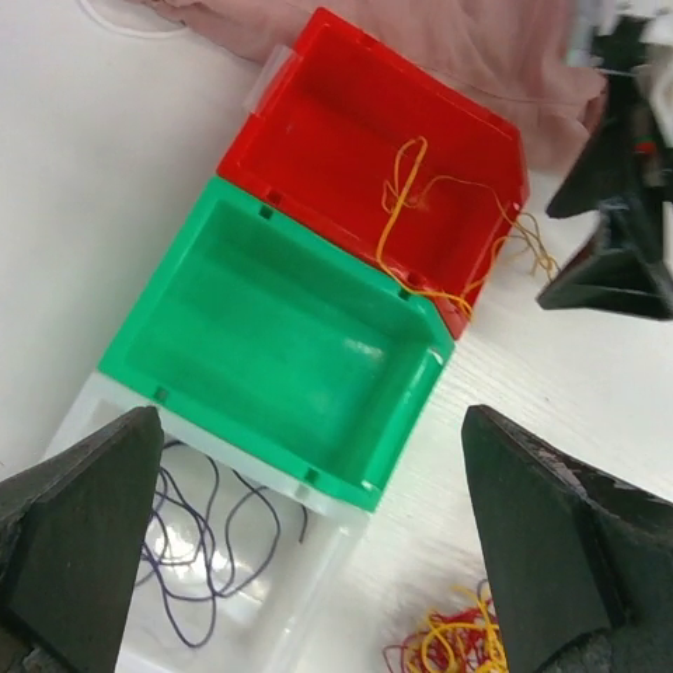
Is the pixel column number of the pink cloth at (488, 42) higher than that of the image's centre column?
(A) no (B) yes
(B) yes
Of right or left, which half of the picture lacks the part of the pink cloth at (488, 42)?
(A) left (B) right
(A) left
